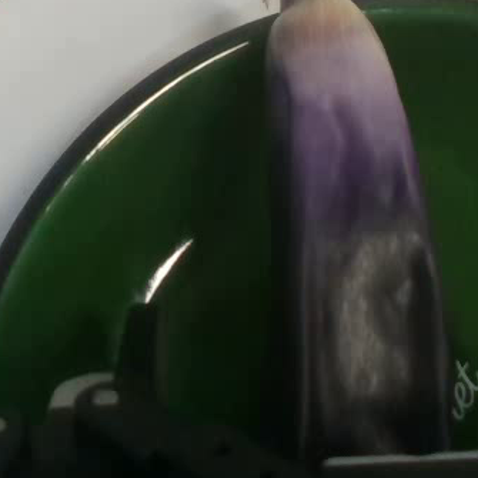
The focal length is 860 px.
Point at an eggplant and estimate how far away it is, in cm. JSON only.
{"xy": [367, 381], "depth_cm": 17.8}
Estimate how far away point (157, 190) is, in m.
0.220
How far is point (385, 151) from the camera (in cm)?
19.1
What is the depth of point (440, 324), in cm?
18.5
